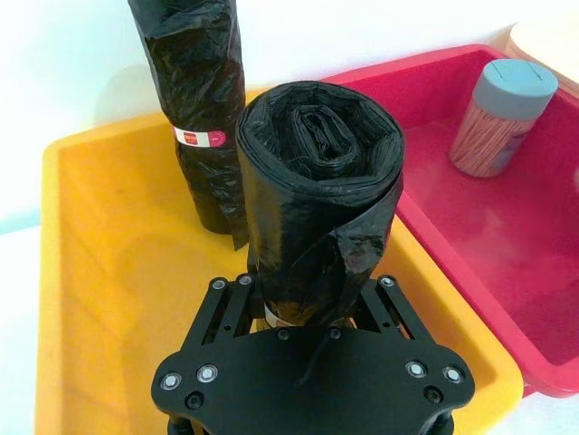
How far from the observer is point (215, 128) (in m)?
0.201

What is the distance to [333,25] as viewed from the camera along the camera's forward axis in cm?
27.0

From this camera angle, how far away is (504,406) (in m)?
0.126

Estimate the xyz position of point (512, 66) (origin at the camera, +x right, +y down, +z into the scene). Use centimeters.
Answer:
(16.9, -11.5, 26.6)

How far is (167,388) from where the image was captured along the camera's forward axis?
0.097 m

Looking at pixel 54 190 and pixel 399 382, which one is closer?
pixel 399 382

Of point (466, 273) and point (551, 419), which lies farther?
point (551, 419)

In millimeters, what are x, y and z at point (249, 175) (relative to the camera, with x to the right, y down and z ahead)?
(-10, -11, 93)

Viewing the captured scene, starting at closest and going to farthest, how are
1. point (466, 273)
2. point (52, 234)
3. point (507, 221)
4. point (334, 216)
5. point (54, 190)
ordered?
point (334, 216) → point (466, 273) → point (52, 234) → point (54, 190) → point (507, 221)

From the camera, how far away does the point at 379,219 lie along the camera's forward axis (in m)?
0.093

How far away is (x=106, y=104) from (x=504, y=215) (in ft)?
1.045

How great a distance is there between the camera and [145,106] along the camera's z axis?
0.267 m

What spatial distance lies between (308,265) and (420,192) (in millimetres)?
225

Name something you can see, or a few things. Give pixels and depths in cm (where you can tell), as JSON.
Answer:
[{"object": "garbage bag", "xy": [318, 181]}, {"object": "yellow bin", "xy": [109, 236], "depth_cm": 26.7}]

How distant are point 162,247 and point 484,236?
0.246 m

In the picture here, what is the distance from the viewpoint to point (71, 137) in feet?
0.806

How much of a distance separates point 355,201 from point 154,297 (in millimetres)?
196

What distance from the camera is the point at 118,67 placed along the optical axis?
240 millimetres
